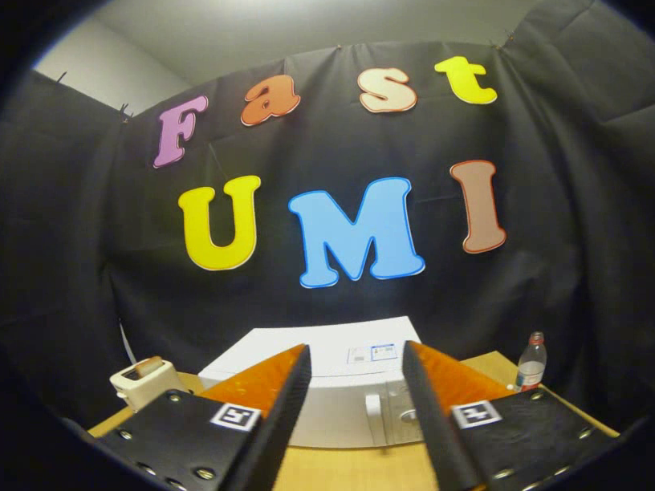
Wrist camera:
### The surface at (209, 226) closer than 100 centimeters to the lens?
yes

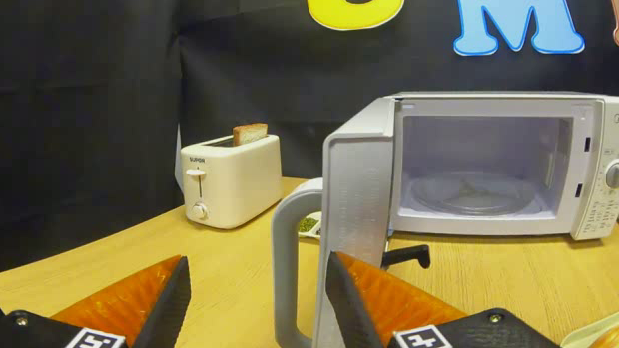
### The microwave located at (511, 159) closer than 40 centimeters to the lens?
no

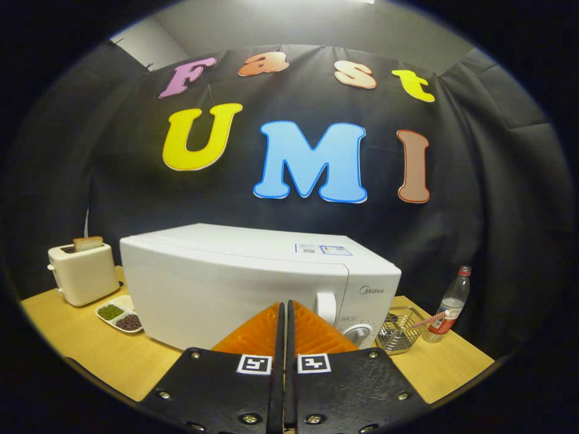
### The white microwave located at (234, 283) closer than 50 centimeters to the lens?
yes

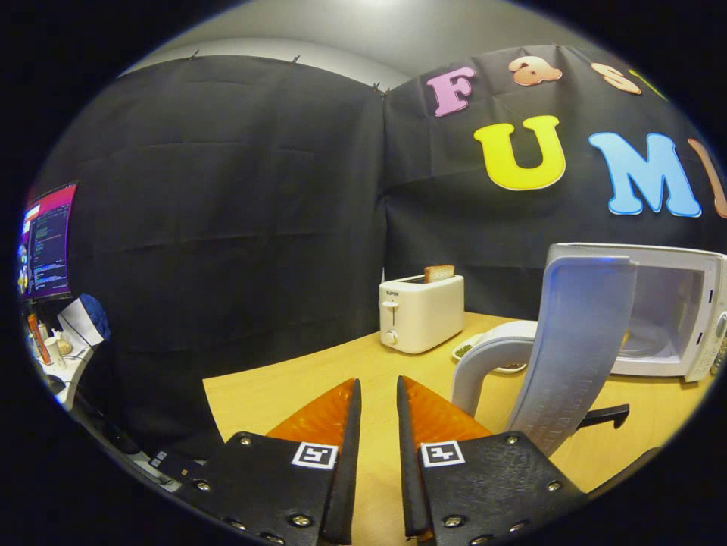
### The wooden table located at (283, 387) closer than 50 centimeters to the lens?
yes

